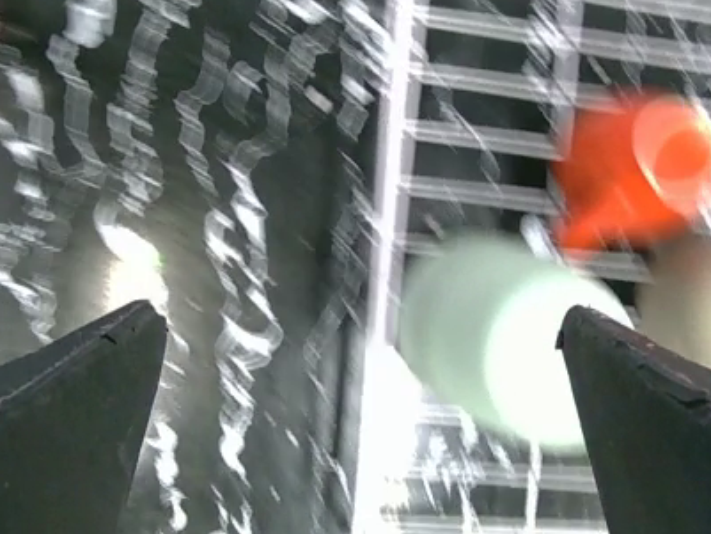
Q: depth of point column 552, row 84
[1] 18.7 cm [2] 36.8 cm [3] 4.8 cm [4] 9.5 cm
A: 2
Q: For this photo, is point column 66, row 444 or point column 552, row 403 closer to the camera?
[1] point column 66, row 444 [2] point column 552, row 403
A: 1
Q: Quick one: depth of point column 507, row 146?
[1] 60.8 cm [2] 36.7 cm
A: 2
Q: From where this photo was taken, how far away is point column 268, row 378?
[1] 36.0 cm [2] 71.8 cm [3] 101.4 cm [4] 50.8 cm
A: 1
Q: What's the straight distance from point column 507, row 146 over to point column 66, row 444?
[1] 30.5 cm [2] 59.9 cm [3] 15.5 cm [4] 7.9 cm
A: 1
